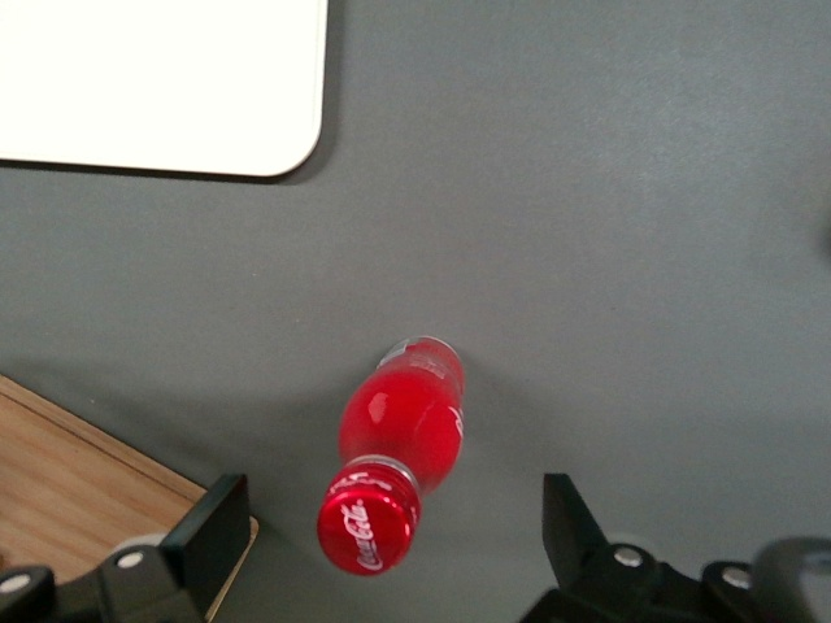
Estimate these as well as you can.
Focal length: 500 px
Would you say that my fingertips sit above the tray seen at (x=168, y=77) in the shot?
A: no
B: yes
A
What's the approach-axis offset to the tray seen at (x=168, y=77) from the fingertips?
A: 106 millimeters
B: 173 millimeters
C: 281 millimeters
B
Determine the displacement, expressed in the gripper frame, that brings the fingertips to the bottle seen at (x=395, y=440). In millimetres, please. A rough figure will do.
0 millimeters to the right, then 4 millimeters up, then 26 millimeters forward
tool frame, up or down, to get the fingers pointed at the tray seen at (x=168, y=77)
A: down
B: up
B
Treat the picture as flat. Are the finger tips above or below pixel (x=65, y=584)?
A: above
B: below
A
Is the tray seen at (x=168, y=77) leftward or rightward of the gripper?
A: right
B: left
B
